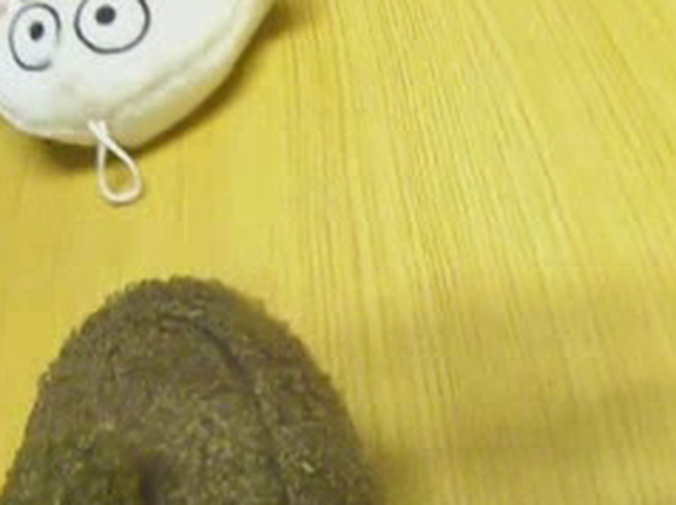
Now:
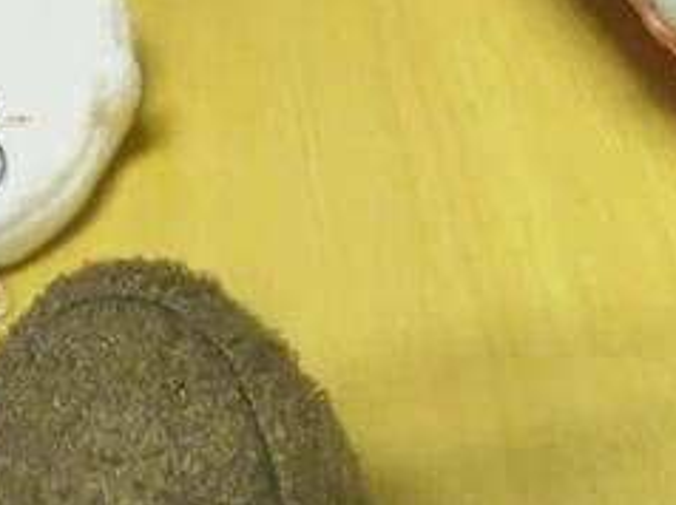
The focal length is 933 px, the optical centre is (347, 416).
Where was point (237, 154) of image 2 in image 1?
[395, 33]
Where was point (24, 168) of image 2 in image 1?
[169, 25]
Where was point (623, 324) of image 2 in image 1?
out of view
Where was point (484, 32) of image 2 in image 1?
out of view
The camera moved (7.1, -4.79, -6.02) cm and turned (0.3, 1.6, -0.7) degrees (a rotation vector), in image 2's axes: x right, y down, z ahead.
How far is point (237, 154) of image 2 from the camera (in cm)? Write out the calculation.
Same point in image 1: (395, 33)
Lens distortion: too large to triangulate
Estimated depth ≈ 44.4 cm
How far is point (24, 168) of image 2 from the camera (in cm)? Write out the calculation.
Same point in image 1: (169, 25)
Lens distortion: too large to triangulate
Estimated depth ≈ 40.0 cm
